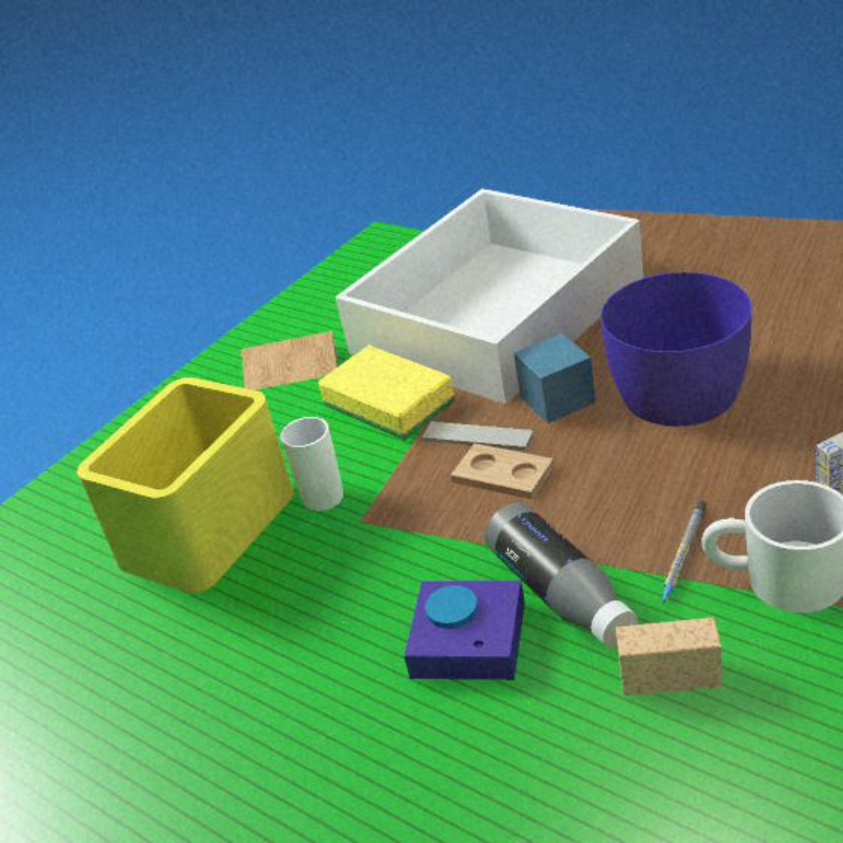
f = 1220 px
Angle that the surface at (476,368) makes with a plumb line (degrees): 0
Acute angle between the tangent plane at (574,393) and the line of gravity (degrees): 0
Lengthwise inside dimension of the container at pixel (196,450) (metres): 0.12
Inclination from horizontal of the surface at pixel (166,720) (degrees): 0
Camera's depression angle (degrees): 36
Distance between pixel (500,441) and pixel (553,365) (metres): 0.08
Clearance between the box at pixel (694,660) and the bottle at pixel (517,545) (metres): 0.01
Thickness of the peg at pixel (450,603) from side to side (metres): 0.04
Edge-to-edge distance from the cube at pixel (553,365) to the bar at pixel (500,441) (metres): 0.02
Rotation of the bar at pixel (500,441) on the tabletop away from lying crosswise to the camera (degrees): 21
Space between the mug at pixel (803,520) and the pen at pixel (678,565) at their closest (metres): 0.03
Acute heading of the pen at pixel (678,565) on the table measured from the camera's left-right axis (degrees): 65
